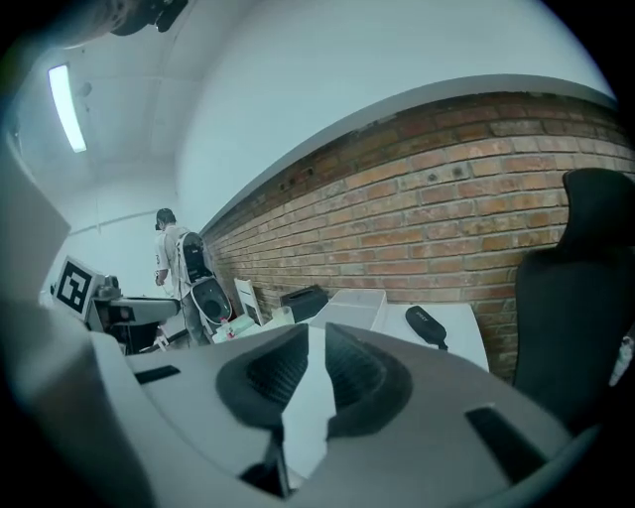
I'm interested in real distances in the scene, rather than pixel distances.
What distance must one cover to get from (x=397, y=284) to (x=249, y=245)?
3.252ft

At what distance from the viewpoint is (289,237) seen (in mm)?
793

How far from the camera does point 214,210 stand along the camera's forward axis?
3.218 feet

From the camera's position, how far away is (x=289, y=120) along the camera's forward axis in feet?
1.41

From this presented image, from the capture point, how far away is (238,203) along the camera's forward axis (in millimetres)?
1007

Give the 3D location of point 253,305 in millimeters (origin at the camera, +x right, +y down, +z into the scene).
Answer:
(-521, 423, 1115)

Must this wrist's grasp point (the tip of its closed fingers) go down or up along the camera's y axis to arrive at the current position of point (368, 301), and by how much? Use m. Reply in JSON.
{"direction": "down", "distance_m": 0.114}

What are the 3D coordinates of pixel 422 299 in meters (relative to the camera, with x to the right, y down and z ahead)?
(0.390, 0.175, 0.482)

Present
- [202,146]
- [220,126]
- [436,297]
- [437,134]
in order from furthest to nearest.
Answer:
[202,146]
[220,126]
[436,297]
[437,134]

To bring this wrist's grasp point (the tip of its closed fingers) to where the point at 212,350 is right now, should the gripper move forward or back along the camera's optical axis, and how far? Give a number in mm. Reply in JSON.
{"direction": "back", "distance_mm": 47}

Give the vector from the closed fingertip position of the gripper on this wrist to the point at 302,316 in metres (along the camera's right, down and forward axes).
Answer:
(-0.061, 0.215, 0.495)

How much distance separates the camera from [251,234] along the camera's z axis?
1.01 m

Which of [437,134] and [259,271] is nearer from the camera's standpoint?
[437,134]

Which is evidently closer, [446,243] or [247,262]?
[446,243]

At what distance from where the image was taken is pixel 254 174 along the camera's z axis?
60.9 centimetres

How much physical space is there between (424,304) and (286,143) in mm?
786

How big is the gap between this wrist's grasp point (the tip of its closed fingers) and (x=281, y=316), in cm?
50.5

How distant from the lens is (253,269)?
1.12 m

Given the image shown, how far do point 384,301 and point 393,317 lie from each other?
70 millimetres

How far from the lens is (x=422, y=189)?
397 millimetres

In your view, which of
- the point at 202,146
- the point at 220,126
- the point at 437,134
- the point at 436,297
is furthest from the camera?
the point at 202,146

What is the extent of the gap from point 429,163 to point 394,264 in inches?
14.26

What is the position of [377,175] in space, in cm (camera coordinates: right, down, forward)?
(20.5, -26.8, 46.4)

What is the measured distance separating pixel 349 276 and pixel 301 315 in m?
0.27

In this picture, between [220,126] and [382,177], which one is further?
[220,126]

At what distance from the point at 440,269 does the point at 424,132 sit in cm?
45.0

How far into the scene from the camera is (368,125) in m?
0.42
